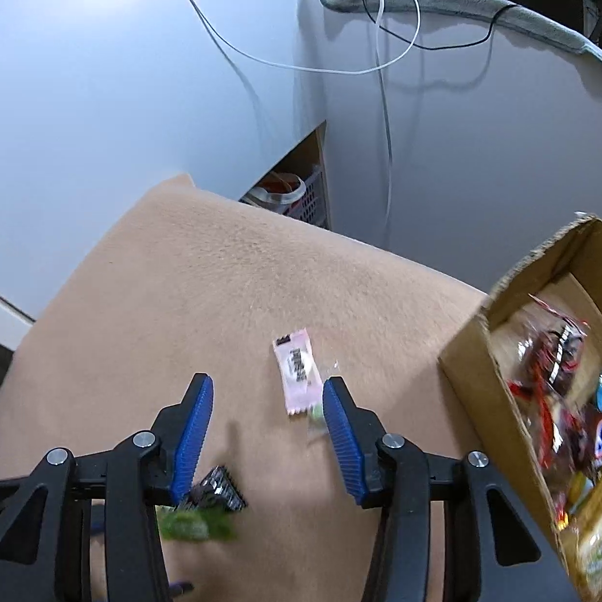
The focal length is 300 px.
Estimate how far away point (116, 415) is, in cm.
18.3
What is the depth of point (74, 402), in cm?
19.6
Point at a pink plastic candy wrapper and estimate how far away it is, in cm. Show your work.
Location: (301, 382)
Edges: (281, 375), (317, 367)
Apparent span = √((317 − 281)² + (375 − 367)²) = 37 px
Actual span ≈ 2.0 cm
Distance = focal length × actual span / apparent span = 300 × 2.0 / 37 = 16.2 cm
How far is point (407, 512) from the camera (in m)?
0.05
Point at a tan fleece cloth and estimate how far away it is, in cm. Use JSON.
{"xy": [194, 283], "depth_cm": 22.2}
